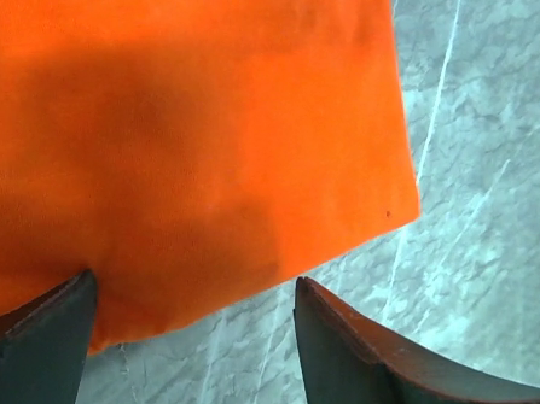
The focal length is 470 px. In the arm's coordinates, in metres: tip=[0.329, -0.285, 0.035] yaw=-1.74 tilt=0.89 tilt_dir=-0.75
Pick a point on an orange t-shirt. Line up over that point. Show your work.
Orange t-shirt: at (129, 118)
Going straight down, the gripper lands at: (180, 280)
Error right in the picture ≈ -0.017 m
Error up in the picture ≈ 0.051 m
Picture right, in the arm's axes = (cos(yaw), sin(yaw)) = (cos(-1.74), sin(-1.74)) = (-0.168, -0.986)
Picture up, in the arm's axes = (-sin(yaw), cos(yaw)) = (0.986, -0.168)
Move = error right × picture right + error up × picture up = -0.017 × (-0.168, -0.986) + 0.051 × (0.986, -0.168) = (0.053, 0.008) m
Goal = tip + move = (0.329, -0.285) + (0.053, 0.008) = (0.382, -0.277) m
Length of the move = √(0.053² + 0.008²) = 0.054 m
Lined up to begin with (within 0.02 m)? 0.054 ≥ 0.02, so no
